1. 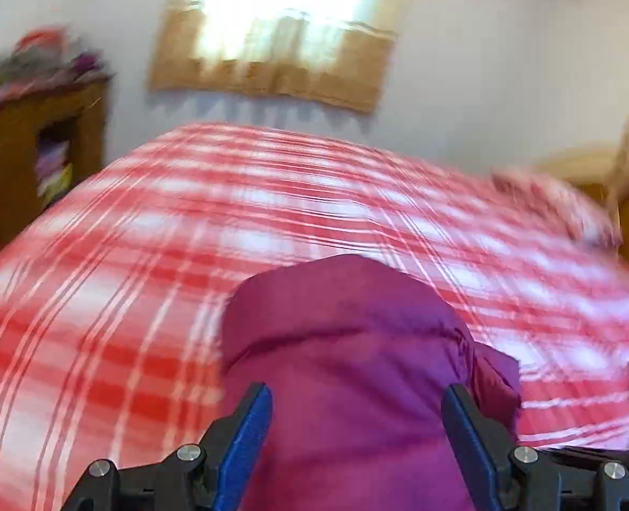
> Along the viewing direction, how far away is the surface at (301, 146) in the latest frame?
110.1 cm, roughly.
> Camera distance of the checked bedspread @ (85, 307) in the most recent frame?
The camera is 28.6 cm from the checked bedspread @ (85, 307) in the most recent frame.
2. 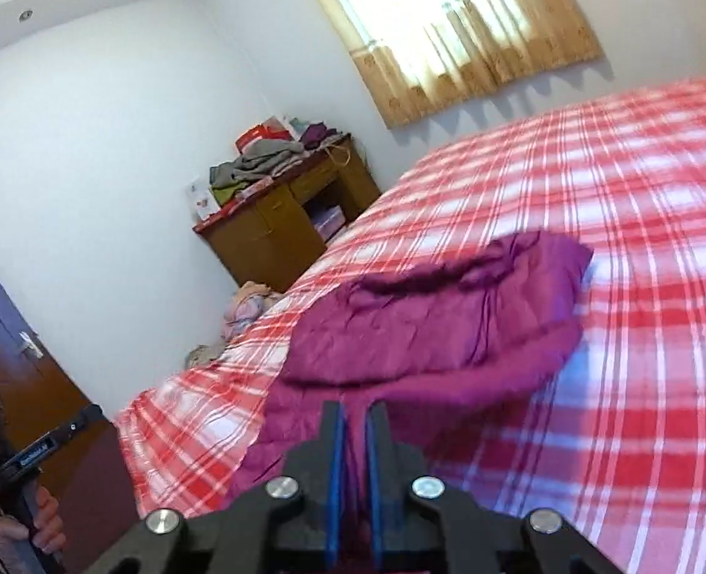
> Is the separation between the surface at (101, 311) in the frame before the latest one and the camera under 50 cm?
Yes
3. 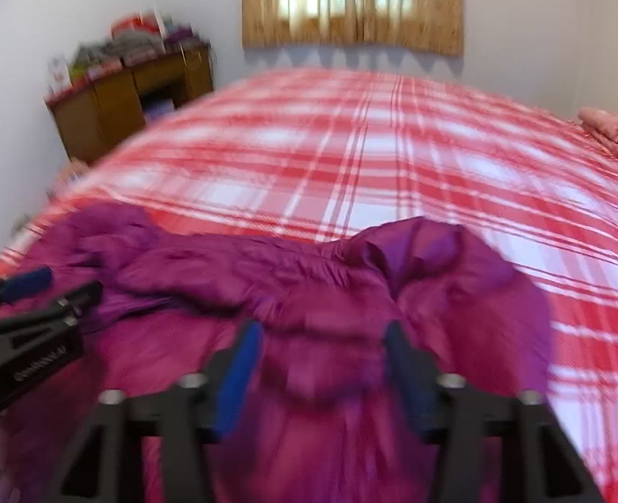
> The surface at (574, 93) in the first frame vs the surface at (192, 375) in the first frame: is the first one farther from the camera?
Yes
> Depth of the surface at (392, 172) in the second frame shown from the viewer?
I'd say 290.7 cm.
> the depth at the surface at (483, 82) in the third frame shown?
About 149.4 cm from the camera.
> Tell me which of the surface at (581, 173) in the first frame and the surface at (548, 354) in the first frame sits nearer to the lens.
That's the surface at (548, 354) in the first frame.
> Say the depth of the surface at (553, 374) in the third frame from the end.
32.8 cm.
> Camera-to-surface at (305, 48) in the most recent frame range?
That's 172.1 cm.
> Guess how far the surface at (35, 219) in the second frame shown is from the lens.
About 162.5 cm.
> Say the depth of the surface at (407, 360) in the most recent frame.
Roughly 8.7 cm.
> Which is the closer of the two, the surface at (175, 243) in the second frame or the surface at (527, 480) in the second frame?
The surface at (527, 480) in the second frame is the nearer one.
